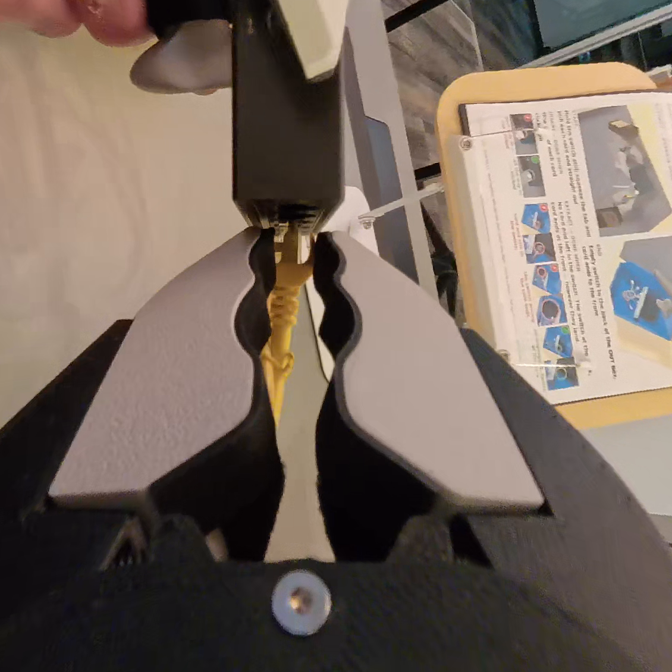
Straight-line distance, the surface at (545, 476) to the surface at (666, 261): 50 centimeters.
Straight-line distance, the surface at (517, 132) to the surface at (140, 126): 34 centimeters.
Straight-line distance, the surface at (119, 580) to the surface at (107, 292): 30 centimeters.
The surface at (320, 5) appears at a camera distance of 8 centimeters.
